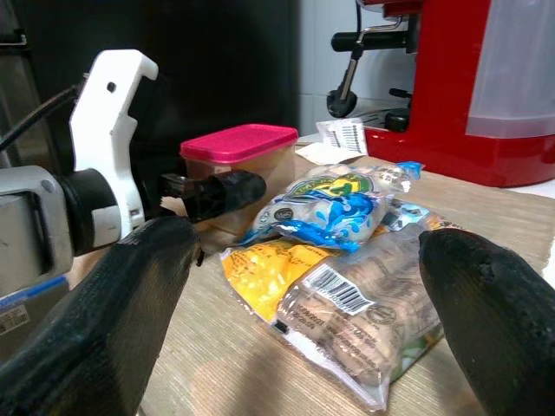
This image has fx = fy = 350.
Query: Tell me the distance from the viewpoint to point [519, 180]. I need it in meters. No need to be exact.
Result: roughly 0.35 m
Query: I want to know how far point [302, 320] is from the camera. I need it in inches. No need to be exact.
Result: roughly 6 in
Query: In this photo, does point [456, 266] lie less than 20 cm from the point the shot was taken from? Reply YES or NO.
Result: YES
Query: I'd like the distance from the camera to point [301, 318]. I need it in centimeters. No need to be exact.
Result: roughly 16 cm
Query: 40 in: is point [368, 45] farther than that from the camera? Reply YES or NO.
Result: NO
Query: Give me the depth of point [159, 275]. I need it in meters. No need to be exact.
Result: roughly 0.08 m
